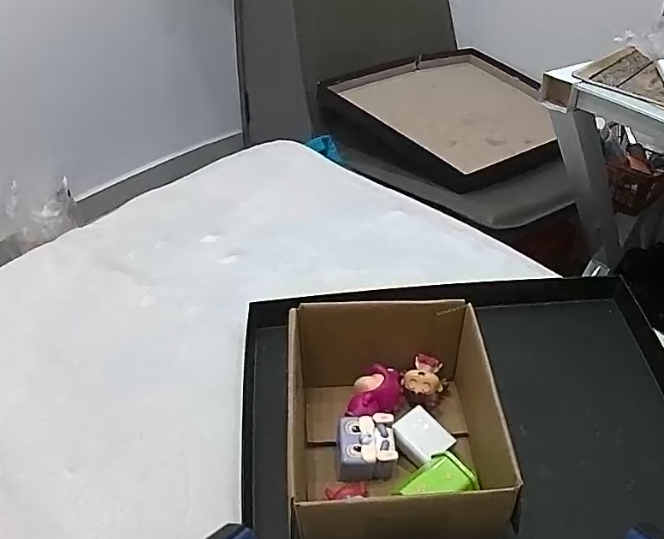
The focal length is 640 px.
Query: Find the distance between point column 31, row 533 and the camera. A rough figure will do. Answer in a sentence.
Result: The camera is 0.48 m from point column 31, row 533.
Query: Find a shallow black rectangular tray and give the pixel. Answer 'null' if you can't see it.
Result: column 584, row 409
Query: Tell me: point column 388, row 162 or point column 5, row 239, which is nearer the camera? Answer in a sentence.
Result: Point column 388, row 162 is the nearer one.
